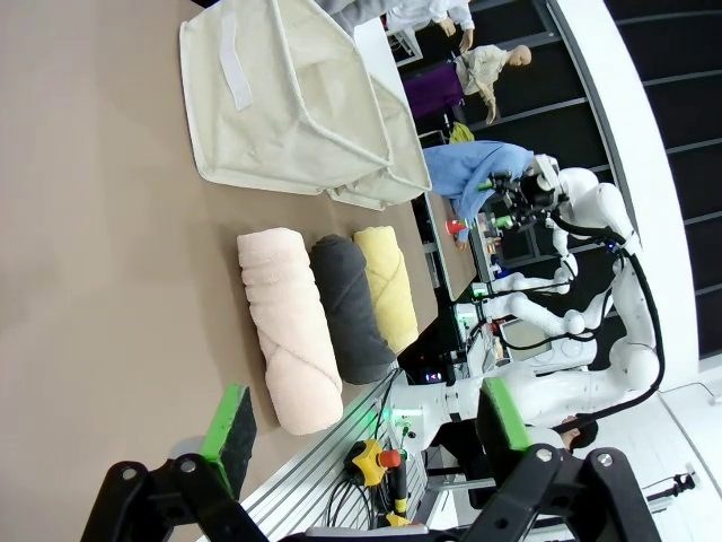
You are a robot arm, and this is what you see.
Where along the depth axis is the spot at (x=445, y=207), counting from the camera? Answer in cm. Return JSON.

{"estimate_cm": 228.3}

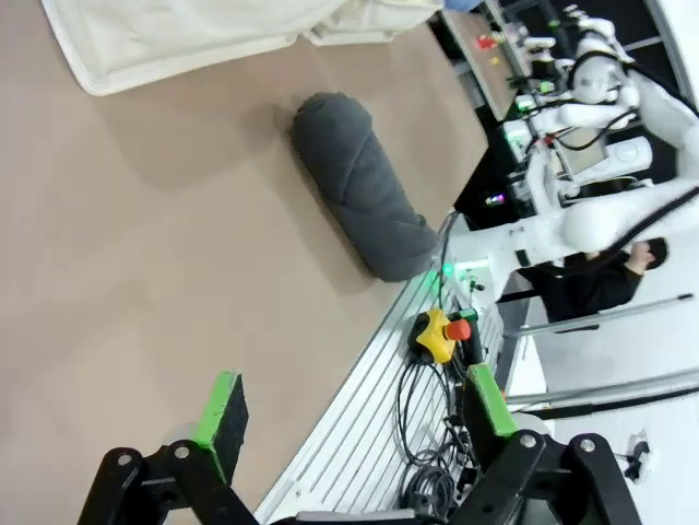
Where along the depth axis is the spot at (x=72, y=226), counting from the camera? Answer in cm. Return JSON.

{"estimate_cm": 21.2}

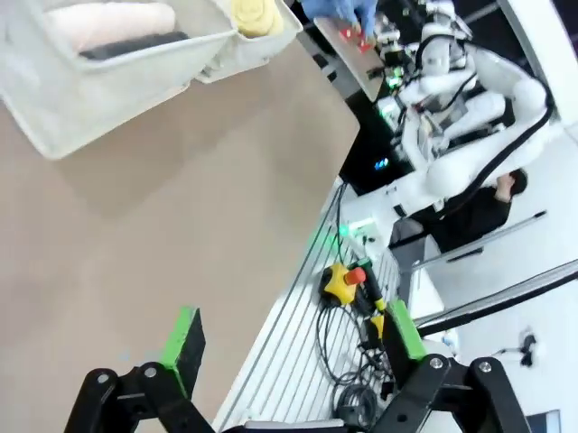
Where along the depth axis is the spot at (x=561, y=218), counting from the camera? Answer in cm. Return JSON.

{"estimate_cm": 225.6}

